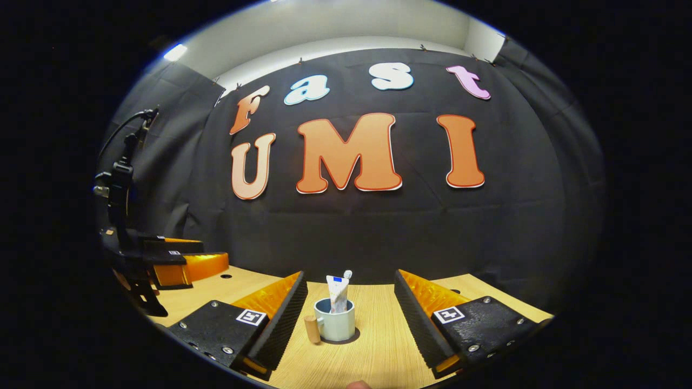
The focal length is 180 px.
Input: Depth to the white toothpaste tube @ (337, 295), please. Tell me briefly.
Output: Roughly 9.5 inches.
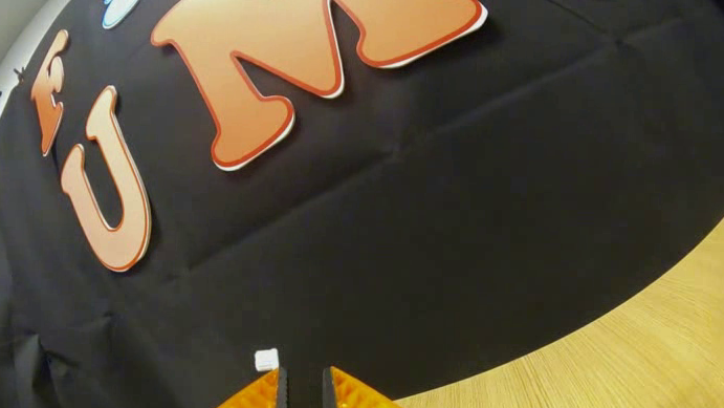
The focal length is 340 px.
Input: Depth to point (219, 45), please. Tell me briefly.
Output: Roughly 13.0 inches.
